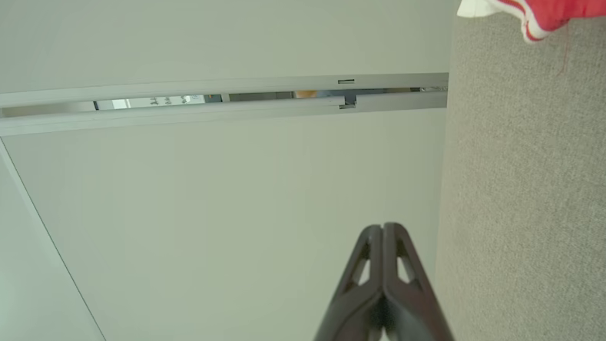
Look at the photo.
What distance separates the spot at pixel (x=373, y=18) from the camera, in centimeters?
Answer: 76.8 centimeters
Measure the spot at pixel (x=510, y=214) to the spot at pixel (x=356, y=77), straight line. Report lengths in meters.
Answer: 0.603 meters
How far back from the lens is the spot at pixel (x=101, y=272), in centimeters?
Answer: 104.6 centimeters
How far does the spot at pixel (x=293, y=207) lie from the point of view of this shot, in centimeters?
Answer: 94.6 centimeters
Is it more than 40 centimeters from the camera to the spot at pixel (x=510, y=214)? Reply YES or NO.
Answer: NO
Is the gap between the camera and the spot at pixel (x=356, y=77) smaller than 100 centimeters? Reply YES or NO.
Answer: YES
